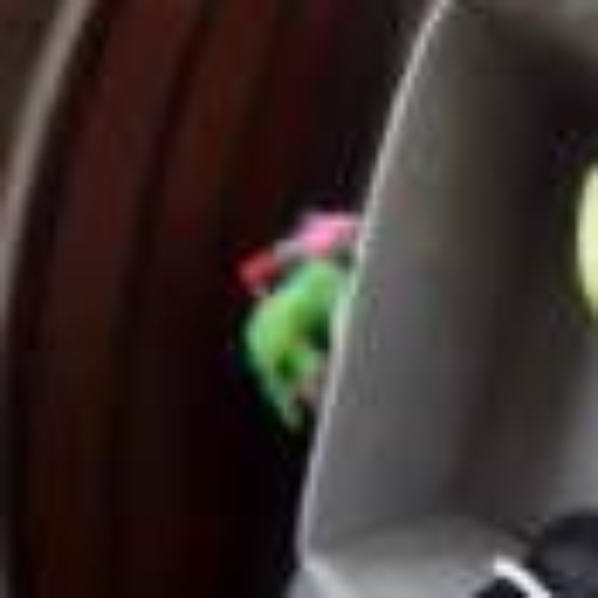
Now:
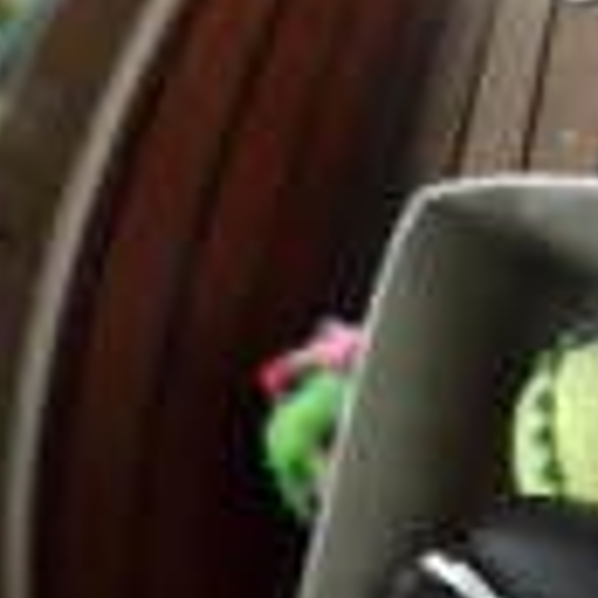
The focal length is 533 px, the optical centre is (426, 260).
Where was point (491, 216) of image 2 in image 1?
[534, 12]
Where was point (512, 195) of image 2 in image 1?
out of view
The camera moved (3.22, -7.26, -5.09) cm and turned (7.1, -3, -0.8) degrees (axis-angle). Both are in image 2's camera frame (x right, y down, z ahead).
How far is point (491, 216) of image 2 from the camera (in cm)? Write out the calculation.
Same point in image 1: (534, 12)
Lens distortion: too large to triangulate
Depth: about 36.6 cm
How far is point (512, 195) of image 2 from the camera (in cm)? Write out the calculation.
Same point in image 1: out of view, so can't triangulate
Depth: about 33.1 cm
